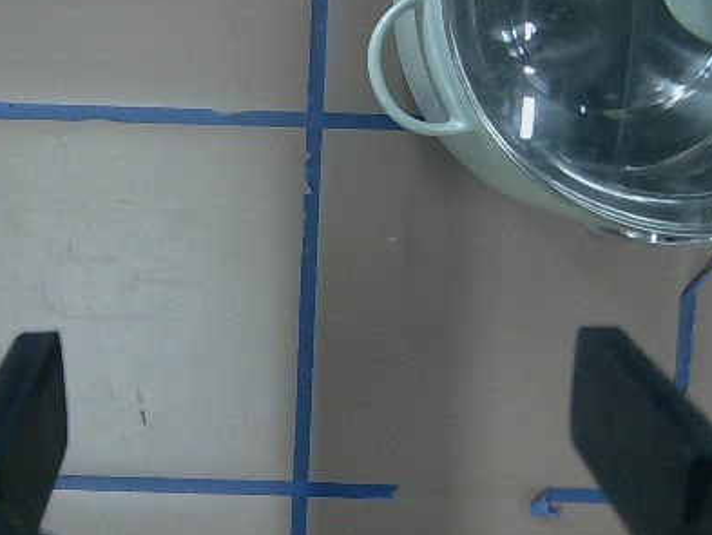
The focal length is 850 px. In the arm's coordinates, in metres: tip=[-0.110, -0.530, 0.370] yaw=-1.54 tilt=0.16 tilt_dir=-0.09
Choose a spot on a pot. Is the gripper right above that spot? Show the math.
Pot: at (606, 22)
Where the gripper would land: (277, 180)
Error right in the picture ≈ 0.170 m
Error up in the picture ≈ 0.088 m
Picture right, in the arm's axes = (cos(yaw), sin(yaw)) = (cos(-1.54), sin(-1.54)) = (0.031, -1.000)
Picture up, in the arm's axes = (-sin(yaw), cos(yaw)) = (1.000, 0.031)
Move = error right × picture right + error up × picture up = 0.170 × (0.031, -1.000) + 0.088 × (1.000, 0.031) = (0.093, -0.167) m
New position = tip + move = (-0.110, -0.530) + (0.093, -0.167) = (-0.017, -0.697) m
Distance to move = √(0.093² + (-0.167)²) = 0.191 m
Lined up (within 0.02 m)? 0.191 ≥ 0.02, so no
